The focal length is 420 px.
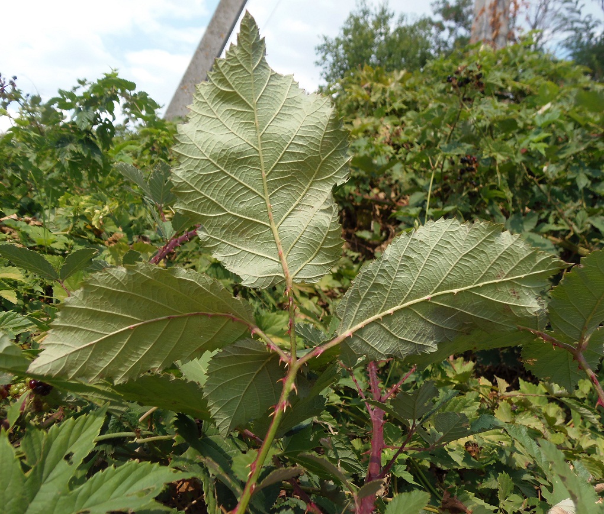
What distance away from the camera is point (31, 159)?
1.76 meters

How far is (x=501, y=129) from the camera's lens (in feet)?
7.02

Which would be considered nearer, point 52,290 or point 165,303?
point 165,303

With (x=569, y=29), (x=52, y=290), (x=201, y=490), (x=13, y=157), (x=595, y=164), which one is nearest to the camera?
(x=201, y=490)

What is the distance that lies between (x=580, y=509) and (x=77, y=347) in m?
0.50

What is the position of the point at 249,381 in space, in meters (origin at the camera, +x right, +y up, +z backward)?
(-0.06, -0.15, -0.50)

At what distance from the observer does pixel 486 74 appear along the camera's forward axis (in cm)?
255

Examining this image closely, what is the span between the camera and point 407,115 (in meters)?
2.67

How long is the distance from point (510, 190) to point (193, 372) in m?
1.85

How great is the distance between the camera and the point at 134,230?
1579 millimetres

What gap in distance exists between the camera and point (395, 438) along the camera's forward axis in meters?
0.82

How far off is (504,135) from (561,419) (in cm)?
151

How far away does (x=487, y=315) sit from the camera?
494 mm

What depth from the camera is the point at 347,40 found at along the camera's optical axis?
1490 centimetres

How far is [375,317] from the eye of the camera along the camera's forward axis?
19.9 inches

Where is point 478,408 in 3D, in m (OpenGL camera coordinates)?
(0.45, -0.38, -1.07)

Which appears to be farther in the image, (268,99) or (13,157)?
(13,157)

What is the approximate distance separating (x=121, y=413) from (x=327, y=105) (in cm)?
51

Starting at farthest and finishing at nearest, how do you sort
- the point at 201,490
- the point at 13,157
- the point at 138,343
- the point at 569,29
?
the point at 569,29
the point at 13,157
the point at 201,490
the point at 138,343

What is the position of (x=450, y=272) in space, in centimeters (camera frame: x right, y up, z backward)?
(17, -2, -49)

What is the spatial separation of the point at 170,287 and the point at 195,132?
21cm

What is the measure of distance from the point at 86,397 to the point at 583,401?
4.26 ft

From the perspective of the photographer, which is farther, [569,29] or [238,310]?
[569,29]
